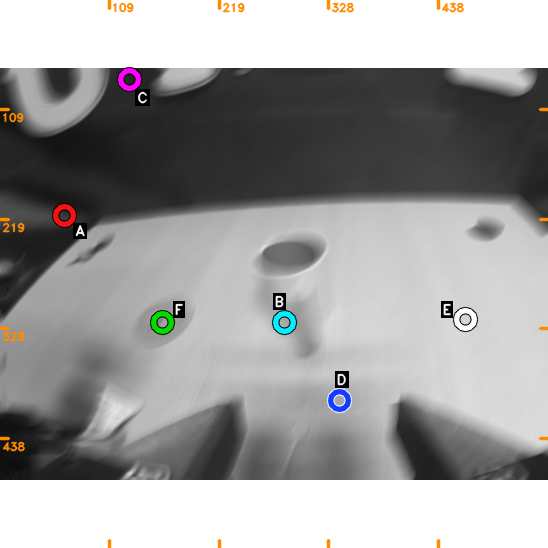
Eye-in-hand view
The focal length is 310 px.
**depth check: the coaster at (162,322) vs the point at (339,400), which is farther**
the coaster at (162,322)

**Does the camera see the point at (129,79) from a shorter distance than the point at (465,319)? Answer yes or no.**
no

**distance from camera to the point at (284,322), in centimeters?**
~34.7 cm

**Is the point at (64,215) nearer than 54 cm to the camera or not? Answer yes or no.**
no

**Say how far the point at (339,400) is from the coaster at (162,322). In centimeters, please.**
~26.8 cm

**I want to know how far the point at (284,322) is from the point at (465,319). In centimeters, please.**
~21.5 cm

